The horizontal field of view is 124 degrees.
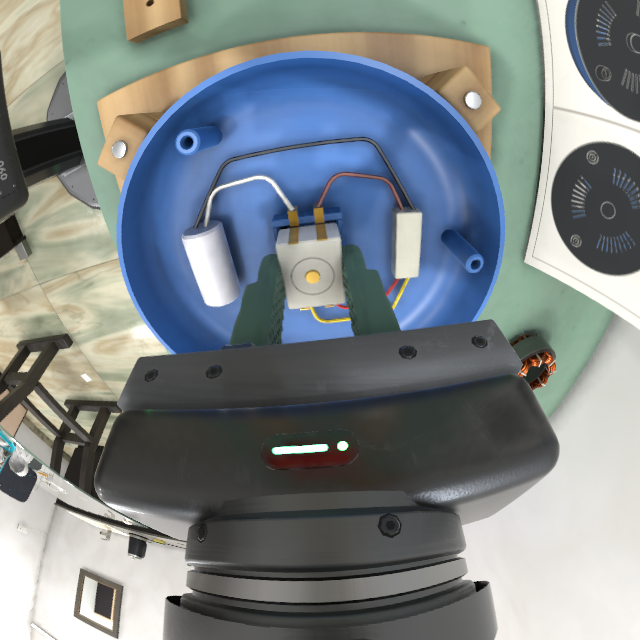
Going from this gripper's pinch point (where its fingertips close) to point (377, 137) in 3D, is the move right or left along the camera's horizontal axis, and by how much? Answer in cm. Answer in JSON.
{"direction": "right", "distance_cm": 3.5}

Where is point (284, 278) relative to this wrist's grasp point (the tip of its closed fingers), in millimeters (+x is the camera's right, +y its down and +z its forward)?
(-14, 9, -10)

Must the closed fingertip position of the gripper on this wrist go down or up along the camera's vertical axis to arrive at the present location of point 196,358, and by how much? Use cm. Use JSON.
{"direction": "down", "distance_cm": 4.1}

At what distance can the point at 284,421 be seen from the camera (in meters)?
0.06

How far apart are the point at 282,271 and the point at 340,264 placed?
0.03m

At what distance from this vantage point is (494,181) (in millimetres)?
116

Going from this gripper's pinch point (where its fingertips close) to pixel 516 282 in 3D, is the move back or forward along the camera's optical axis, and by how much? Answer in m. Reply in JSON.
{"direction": "forward", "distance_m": 0.085}

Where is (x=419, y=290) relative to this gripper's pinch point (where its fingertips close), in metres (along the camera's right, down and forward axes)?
(0.075, 0.009, 0.040)

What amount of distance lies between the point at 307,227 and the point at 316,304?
42 millimetres

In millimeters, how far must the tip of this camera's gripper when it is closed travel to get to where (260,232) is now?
40

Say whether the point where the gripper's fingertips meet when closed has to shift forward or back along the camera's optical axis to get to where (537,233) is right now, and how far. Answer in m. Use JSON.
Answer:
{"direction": "forward", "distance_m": 0.040}

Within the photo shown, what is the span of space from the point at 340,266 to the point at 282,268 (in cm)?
2.9

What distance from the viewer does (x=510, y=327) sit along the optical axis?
0.28m

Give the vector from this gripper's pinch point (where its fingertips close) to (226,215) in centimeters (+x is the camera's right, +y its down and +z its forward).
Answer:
(-5.1, -3.2, 0.1)

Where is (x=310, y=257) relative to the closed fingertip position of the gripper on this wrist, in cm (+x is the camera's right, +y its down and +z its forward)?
(0.0, -0.1, -1.7)

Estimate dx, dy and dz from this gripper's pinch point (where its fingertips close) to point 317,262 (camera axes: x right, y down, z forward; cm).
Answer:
(0.3, 0.2, -1.5)

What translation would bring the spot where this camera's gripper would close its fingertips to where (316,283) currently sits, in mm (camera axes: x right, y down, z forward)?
(2, 11, -7)

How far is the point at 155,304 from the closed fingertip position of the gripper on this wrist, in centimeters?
10.5

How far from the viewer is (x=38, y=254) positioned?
98.1cm

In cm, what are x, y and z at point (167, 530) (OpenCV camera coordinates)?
(-4.2, 5.8, 5.9)
